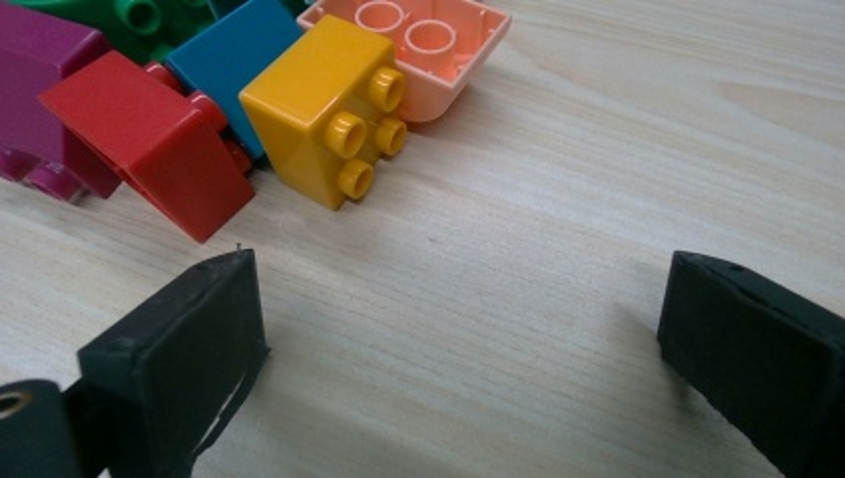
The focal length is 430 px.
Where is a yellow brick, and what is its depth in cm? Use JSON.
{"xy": [325, 110], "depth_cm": 8.8}
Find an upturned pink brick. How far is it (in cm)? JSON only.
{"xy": [419, 46], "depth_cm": 11.6}
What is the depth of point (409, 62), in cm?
11.0
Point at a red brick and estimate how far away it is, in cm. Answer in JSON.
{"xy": [150, 140], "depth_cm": 8.5}
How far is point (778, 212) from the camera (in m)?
0.114
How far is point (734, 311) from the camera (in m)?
0.067
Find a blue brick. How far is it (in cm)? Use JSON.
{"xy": [234, 54], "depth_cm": 10.2}
